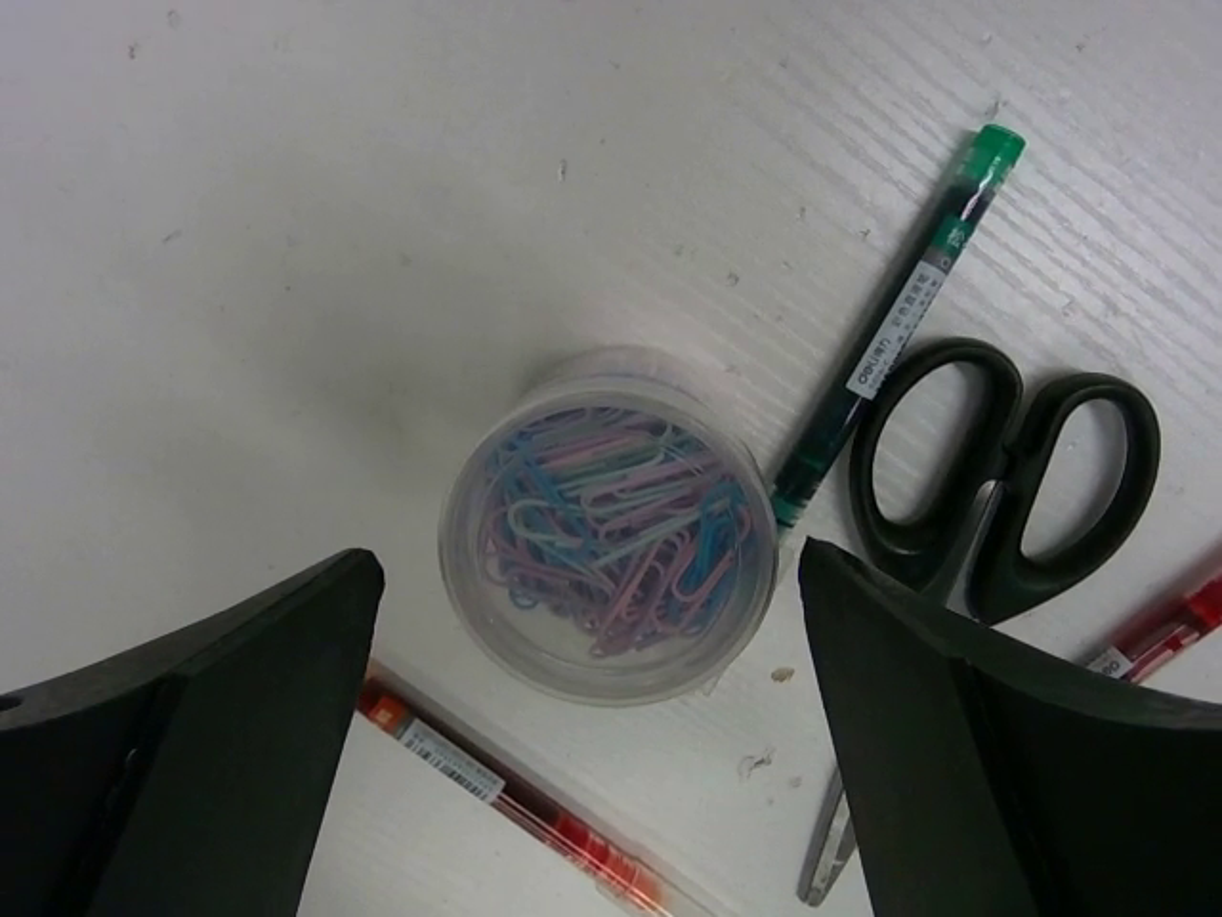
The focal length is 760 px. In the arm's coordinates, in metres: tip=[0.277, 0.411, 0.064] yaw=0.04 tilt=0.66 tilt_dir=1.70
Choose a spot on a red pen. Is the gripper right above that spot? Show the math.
Red pen: at (1169, 629)
Spot straight below the gripper: (588, 561)
Gap right in the image ≈ 0.133 m
Gap up in the image ≈ -0.026 m
Image right, in the arm's axes = (cos(yaw), sin(yaw)) = (cos(0.04), sin(0.04)) = (0.999, 0.040)
Image up, in the arm's axes = (-sin(yaw), cos(yaw)) = (-0.040, 0.999)
Move = gap right * image right + gap up * image up = 0.133 * (0.999, 0.040) + (-0.026) * (-0.040, 0.999) = (0.134, -0.021) m
Goal = tip + move = (0.277, 0.411) + (0.134, -0.021) = (0.411, 0.390) m
Length of the move = sqrt(0.134^2 + (-0.021)^2) = 0.136 m
Lined up (within 0.02 m)? 0.136 >= 0.02, so no
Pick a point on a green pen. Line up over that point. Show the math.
Green pen: at (995, 151)
Spot straight below the gripper: (588, 561)
Gap right in the image ≈ 0.082 m
Gap up in the image ≈ 0.079 m
Image right, in the arm's axes = (cos(yaw), sin(yaw)) = (cos(0.04), sin(0.04)) = (0.999, 0.040)
Image up, in the arm's axes = (-sin(yaw), cos(yaw)) = (-0.040, 0.999)
Move = gap right * image right + gap up * image up = 0.082 * (0.999, 0.040) + 0.079 * (-0.040, 0.999) = (0.079, 0.082) m
Goal = tip + move = (0.277, 0.411) + (0.079, 0.082) = (0.356, 0.493) m
Length of the move = sqrt(0.079^2 + 0.082^2) = 0.114 m
Lined up to begin with (within 0.02 m)? 0.114 >= 0.02, so no
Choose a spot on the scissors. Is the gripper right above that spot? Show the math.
Scissors: at (965, 539)
Spot straight below the gripper: (588, 561)
Gap right in the image ≈ 0.084 m
Gap up in the image ≈ -0.005 m (measured in the arm's xy plane; from this camera angle, the point appears above the landing spot)
Image right, in the arm's axes = (cos(yaw), sin(yaw)) = (cos(0.04), sin(0.04)) = (0.999, 0.040)
Image up, in the arm's axes = (-sin(yaw), cos(yaw)) = (-0.040, 0.999)
Move = gap right * image right + gap up * image up = 0.084 * (0.999, 0.040) + (-0.005) * (-0.040, 0.999) = (0.084, -0.002) m
Goal = tip + move = (0.277, 0.411) + (0.084, -0.002) = (0.361, 0.409) m
Length of the move = sqrt(0.084^2 + (-0.002)^2) = 0.084 m
Lined up (within 0.02 m)? 0.084 >= 0.02, so no
